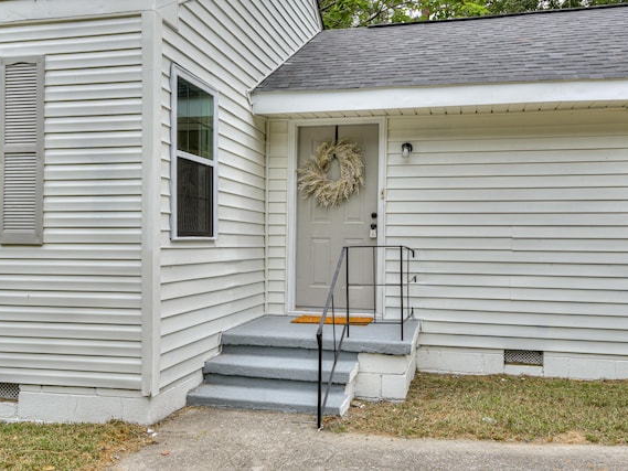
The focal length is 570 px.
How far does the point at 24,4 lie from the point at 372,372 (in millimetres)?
3792

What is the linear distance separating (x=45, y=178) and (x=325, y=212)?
2.84 m

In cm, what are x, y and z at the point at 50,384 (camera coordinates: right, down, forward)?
(-188, 106, 404)

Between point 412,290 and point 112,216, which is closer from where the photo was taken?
point 112,216

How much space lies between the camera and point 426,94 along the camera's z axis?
17.3ft

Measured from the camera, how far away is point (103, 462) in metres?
3.35

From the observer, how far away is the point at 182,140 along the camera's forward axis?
4.30 metres

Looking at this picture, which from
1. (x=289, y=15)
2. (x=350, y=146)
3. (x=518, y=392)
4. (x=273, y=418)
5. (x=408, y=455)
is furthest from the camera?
(x=289, y=15)

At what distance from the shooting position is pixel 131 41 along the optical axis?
3.90m

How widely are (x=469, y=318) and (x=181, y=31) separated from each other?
3.69 metres

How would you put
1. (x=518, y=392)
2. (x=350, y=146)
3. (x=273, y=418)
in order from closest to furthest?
(x=273, y=418) → (x=518, y=392) → (x=350, y=146)

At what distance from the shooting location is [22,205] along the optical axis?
4017mm

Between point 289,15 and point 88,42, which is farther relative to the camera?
point 289,15

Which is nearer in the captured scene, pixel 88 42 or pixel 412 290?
pixel 88 42

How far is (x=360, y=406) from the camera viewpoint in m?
4.43

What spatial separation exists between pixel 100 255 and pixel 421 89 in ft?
10.4

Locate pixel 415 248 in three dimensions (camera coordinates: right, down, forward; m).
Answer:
(1.02, 0.13, 5.72)

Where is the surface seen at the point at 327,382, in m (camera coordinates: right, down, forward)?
(0.10, 1.14, 4.44)

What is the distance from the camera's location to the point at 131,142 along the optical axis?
12.8 ft

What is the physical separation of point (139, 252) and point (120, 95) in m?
1.09

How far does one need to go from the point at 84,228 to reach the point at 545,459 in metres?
3.32

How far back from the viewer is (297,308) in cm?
605

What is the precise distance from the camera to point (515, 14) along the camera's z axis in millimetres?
7375
